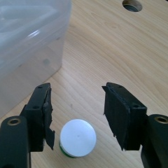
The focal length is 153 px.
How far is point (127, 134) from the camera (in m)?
0.07
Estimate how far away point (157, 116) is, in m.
0.07
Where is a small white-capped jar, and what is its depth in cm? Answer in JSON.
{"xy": [78, 137], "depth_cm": 16.4}
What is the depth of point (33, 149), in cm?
7.7
